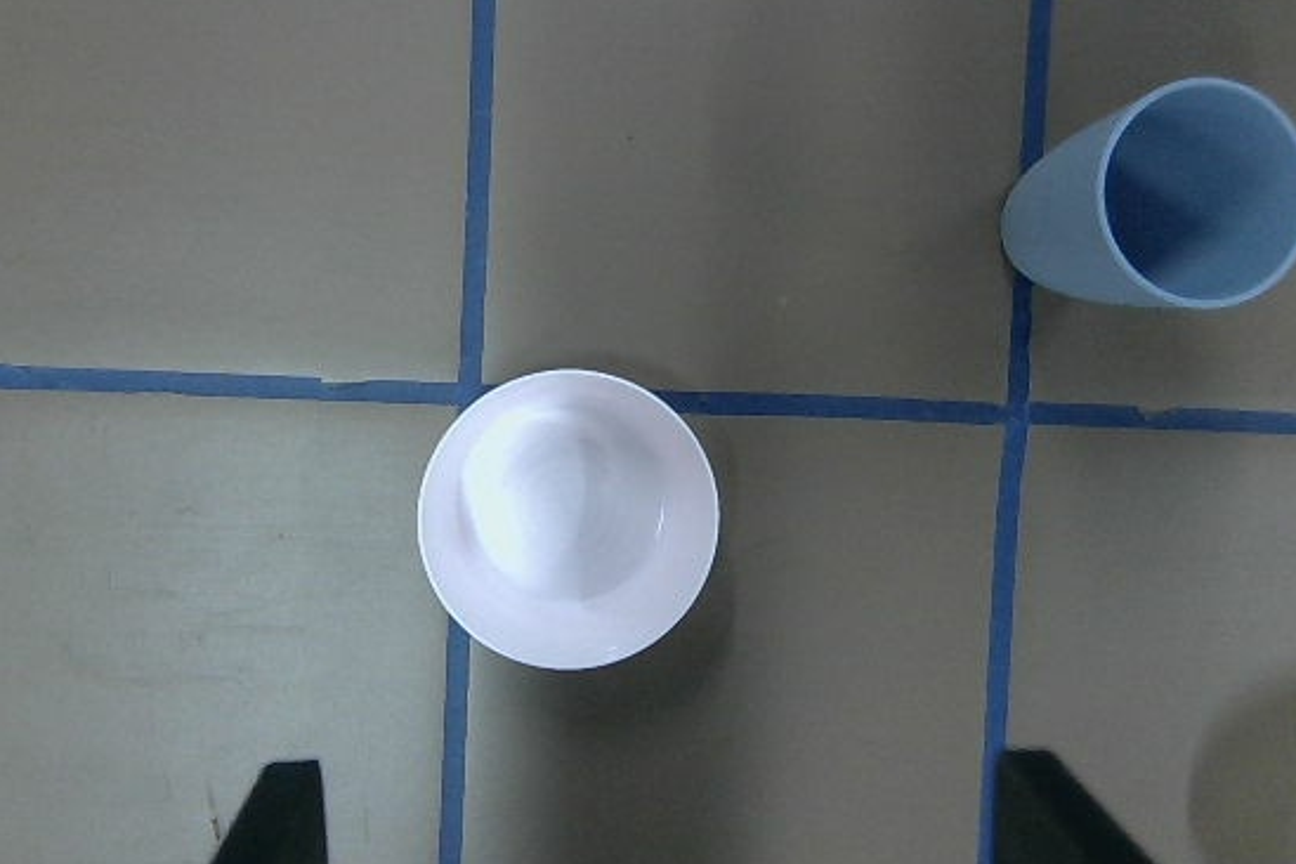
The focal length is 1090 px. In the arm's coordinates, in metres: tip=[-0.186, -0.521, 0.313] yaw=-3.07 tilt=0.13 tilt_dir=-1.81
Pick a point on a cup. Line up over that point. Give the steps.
Cup: at (1176, 204)
Going straight down, the gripper lands at: (572, 528)
Gap right in the picture ≈ 0.245 m
Gap up in the picture ≈ 0.130 m
Picture right, in the arm's axes = (cos(yaw), sin(yaw)) = (cos(-3.07), sin(-3.07)) = (-0.997, -0.072)
Picture up, in the arm's axes = (-sin(yaw), cos(yaw)) = (0.072, -0.997)
Move = gap right × picture right + gap up × picture up = 0.245 × (-0.997, -0.072) + 0.130 × (0.072, -0.997) = (-0.235, -0.147) m
Target = tip + move = (-0.186, -0.521) + (-0.235, -0.147) = (-0.421, -0.668) m
Length of the move = √((-0.235)² + (-0.147)²) = 0.277 m
Lined up before moving (within 0.02 m)? 0.277 ≥ 0.02, so no
